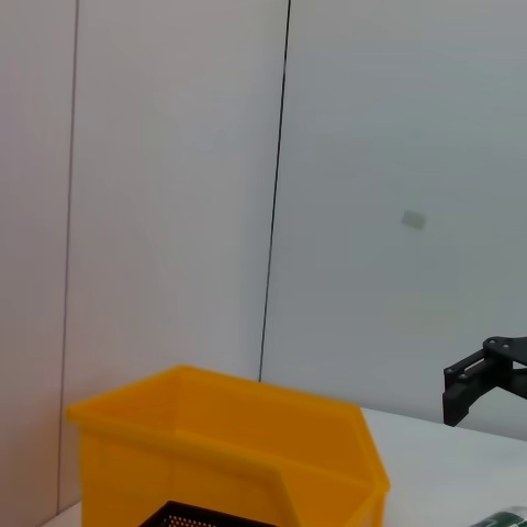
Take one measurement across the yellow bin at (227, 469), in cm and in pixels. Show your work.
Physical size ≈ 22.6 cm
Opposite edges: (80, 446), (373, 446)
Apparent size = 373 - 80 = 293 px
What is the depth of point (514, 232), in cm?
83.8
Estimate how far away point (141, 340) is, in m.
0.656
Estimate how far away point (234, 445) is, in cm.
59.4
